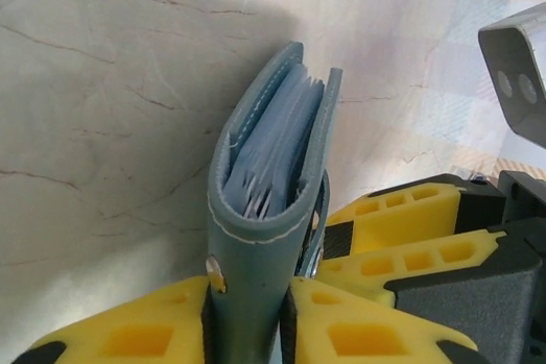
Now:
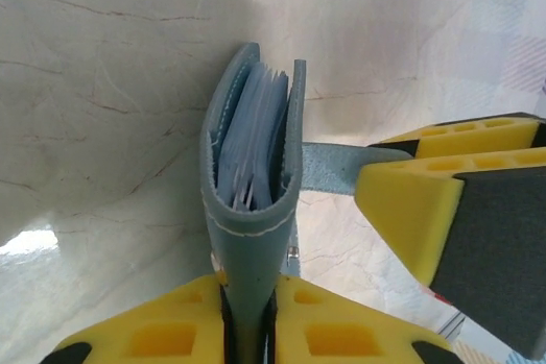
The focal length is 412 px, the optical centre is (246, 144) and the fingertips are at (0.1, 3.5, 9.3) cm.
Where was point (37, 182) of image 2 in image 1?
[80, 180]
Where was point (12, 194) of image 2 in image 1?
[55, 193]
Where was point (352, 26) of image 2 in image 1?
[374, 32]
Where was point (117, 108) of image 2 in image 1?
[163, 104]
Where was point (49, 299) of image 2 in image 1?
[82, 308]
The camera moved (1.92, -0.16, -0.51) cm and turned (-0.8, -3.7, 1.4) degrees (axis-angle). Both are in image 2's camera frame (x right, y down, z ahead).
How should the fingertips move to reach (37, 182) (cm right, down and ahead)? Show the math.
Same point in image 1: (80, 180)
Lens distortion: small
With the camera's turn undone = (80, 180) rotated by (0.8, 3.7, -1.4) degrees = (111, 177)
Parallax in x = 111 - 37 = 74 px
Pixels from centre = 111 - 246 = -135 px
Depth = (focal length * move right - pixels from centre * move ahead) / parallax = (412 * 1.92 - (-135) * (-0.51)) / 74 = (791.04 - 68.85) / 74 = 722.19 / 74 = 9.8 cm
Right of the camera = (x - centre x) * depth / focal length = (37 - 246) * 9.8 / 412 = -5.0 cm
Down from the camera = (y - centre y) * depth / focal length = (182 - 144) * 9.8 / 412 = 0.9 cm
Offset = (right, down, depth) - fingertips = (-5.0, 0.9, 9.8) - (0.1, 3.5, 9.3) = (-5.1, -2.6, 0.5) cm
Would closing now pinch that exact spot? no
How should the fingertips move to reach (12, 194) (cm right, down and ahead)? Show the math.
Same point in image 1: (55, 193)
Lens distortion: small
With the camera's turn undone = (55, 193) rotated by (0.8, 3.7, -1.4) degrees = (88, 190)
Parallax in x = 88 - 12 = 76 px
Pixels from centre = 88 - 246 = -158 px
Depth = (focal length * move right - pixels from centre * move ahead) / parallax = (412 * 1.92 - (-158) * (-0.51)) / 76 = (791.04 - 80.58) / 76 = 710.46 / 76 = 9.3 cm
Right of the camera = (x - centre x) * depth / focal length = (12 - 246) * 9.3 / 412 = -5.3 cm
Down from the camera = (y - centre y) * depth / focal length = (194 - 144) * 9.3 / 412 = 1.1 cm
Offset = (right, down, depth) - fingertips = (-5.3, 1.1, 9.3) - (0.1, 3.5, 9.3) = (-5.4, -2.4, 0.0) cm
Would closing now pinch that exact spot? no
